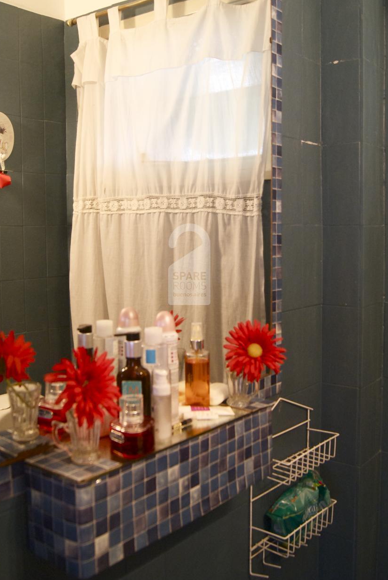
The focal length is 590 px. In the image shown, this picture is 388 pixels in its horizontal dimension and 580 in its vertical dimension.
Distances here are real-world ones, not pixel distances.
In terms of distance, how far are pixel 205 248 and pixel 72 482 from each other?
0.67 metres

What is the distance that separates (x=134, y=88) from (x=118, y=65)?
6 cm

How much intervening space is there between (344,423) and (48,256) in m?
1.17

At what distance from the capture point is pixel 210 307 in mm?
1463

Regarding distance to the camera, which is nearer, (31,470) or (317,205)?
(31,470)

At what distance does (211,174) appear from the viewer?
145 cm

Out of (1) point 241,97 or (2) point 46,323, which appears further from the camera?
(1) point 241,97

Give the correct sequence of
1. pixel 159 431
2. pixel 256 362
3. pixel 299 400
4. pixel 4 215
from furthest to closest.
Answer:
pixel 299 400 → pixel 256 362 → pixel 159 431 → pixel 4 215

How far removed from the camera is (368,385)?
1.86 meters

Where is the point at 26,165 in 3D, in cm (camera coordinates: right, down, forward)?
(-29, -22, 103)

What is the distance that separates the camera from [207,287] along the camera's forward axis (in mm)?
1463

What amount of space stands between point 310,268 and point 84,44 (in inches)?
38.7

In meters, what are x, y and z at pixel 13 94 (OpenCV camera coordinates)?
(-0.31, -0.33, 1.00)

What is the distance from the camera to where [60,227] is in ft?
3.61

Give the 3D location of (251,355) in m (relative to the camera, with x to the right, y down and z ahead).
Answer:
(0.14, 0.15, 1.42)

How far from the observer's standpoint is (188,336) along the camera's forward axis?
1.40 m

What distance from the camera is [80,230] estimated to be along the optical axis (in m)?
1.15

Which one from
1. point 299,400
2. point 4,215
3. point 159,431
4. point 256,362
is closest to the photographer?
point 4,215

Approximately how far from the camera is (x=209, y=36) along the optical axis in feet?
4.67

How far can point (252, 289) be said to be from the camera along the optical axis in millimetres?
1579

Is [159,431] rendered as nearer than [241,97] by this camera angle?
Yes

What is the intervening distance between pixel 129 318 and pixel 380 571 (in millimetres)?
1367

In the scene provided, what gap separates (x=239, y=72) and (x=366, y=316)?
83 cm
